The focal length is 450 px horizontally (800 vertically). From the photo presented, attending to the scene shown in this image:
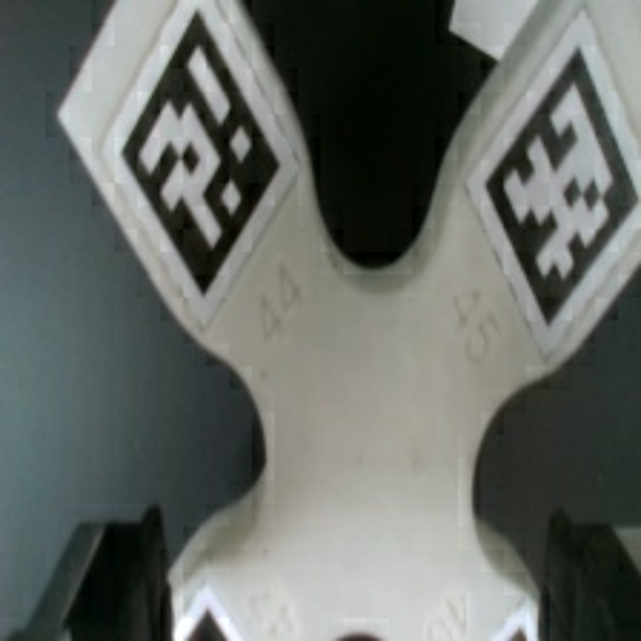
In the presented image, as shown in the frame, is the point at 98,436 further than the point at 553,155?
Yes

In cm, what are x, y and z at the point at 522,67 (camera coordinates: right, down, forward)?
(3.6, -2.5, 8.2)

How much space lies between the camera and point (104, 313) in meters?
0.126

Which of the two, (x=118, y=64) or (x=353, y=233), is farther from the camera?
(x=353, y=233)

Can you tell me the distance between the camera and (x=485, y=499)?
0.435 ft

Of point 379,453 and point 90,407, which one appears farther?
point 90,407

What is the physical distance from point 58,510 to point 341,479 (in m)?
0.094

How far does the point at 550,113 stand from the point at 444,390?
3.4 cm

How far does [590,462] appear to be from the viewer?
0.429ft

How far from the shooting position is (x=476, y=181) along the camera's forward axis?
0.083 meters

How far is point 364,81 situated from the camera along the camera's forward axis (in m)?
0.116

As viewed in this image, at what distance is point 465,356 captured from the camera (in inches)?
3.44

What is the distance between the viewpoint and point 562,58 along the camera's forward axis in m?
0.081

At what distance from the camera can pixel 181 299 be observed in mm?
84

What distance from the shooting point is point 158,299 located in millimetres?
125

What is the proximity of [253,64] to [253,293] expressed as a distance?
2.3 cm

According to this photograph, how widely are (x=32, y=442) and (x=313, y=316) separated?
96 millimetres

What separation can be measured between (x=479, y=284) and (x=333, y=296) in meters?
0.028

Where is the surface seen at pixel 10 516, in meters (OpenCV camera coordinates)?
(-0.094, 0.034, 0.135)

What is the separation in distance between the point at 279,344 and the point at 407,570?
38mm

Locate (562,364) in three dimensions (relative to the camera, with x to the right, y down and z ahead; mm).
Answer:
(66, 8, 127)
